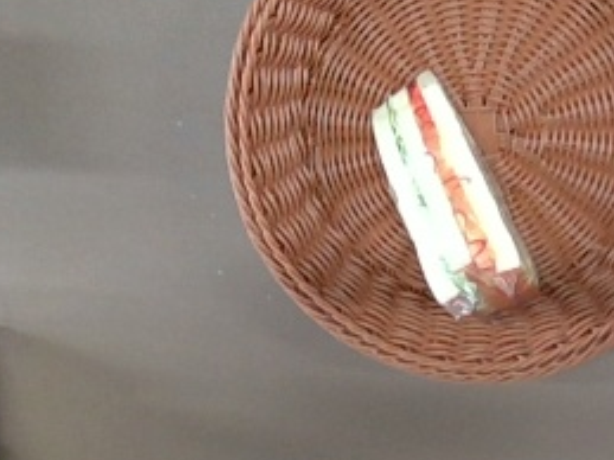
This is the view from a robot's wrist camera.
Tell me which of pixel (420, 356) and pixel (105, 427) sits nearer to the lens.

pixel (420, 356)

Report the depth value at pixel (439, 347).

56.5 centimetres

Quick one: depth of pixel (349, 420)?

63.4 centimetres

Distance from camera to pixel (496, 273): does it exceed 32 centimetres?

yes

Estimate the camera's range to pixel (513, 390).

60.0 centimetres

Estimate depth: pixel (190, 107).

62.4 centimetres

